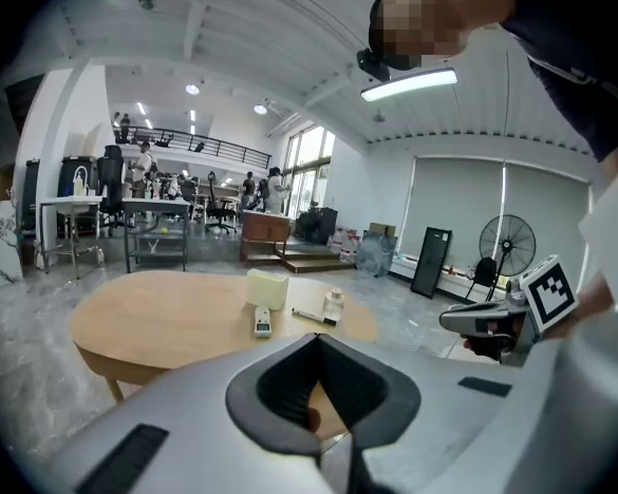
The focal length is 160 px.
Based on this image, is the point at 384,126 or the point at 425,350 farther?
the point at 384,126

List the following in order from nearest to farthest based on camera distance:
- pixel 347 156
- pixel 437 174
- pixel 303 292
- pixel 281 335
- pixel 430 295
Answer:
pixel 281 335 → pixel 303 292 → pixel 430 295 → pixel 437 174 → pixel 347 156

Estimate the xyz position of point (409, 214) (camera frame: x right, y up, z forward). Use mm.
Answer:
(2045, 687, 2942)

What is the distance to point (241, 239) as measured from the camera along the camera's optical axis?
231.3 centimetres

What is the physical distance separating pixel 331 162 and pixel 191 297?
4.90 m

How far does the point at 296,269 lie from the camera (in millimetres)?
2221

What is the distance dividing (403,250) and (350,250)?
3.752 feet

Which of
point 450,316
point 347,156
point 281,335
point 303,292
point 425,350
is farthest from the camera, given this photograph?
point 347,156

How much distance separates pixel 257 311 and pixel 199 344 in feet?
0.56

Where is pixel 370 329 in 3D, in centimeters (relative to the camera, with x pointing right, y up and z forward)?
(18.8, -25.5, 43.8)

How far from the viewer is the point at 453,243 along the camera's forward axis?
2.31 meters

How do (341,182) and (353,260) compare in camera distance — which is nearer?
(353,260)

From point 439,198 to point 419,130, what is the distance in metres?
1.37

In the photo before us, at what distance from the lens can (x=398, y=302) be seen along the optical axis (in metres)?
1.75

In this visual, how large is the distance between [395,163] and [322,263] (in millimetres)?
2668

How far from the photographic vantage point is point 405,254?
2991 millimetres

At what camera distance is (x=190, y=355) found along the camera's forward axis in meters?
0.24

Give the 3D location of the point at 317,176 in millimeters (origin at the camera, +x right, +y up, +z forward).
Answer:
(268, 2359, 5178)

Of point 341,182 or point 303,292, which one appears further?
point 341,182

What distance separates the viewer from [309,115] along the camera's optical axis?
240.9 centimetres

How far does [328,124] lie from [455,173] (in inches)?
101.96

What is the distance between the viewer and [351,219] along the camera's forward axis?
3.87 meters

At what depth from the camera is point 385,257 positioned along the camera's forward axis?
277.1 centimetres
